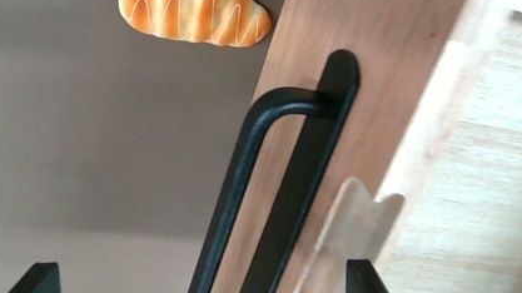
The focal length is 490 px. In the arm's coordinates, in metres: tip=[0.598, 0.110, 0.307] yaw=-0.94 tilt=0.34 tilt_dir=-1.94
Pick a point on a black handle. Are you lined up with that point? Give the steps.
Black handle: at (268, 215)
Spot straight below the gripper: (157, 13)
Error right in the image ~ 0.041 m
Error up in the image ~ -0.046 m
Image right, in the arm's axes = (cos(yaw), sin(yaw)) = (cos(-0.94), sin(-0.94)) = (0.590, -0.808)
Image up, in the arm's axes = (-sin(yaw), cos(yaw)) = (0.808, 0.590)
Move = error right * image right + error up * image up = 0.041 * (0.590, -0.808) + (-0.046) * (0.808, 0.590) = (-0.013, -0.060) m
Goal = tip + move = (0.598, 0.110) + (-0.013, -0.060) = (0.585, 0.050) m
Length of the move = sqrt((-0.013)**2 + (-0.060)**2) = 0.061 m
Lined up (within 0.02 m)? 0.061 >= 0.02, so no
